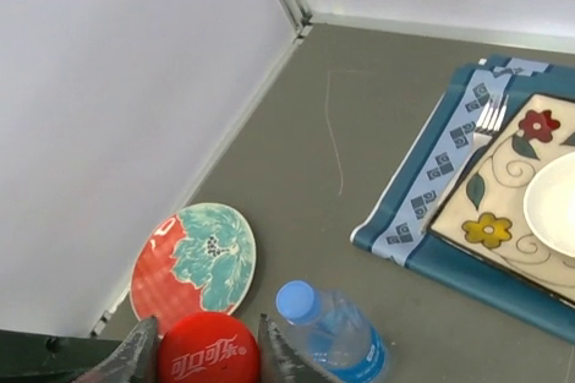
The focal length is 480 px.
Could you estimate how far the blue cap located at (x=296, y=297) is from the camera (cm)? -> 38 centimeters
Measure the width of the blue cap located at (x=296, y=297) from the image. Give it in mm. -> 34 millimeters
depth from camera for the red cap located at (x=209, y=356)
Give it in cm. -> 12 centimeters
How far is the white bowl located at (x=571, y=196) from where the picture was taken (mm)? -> 471 millimeters
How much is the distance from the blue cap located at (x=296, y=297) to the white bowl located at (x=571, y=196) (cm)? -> 32 centimeters
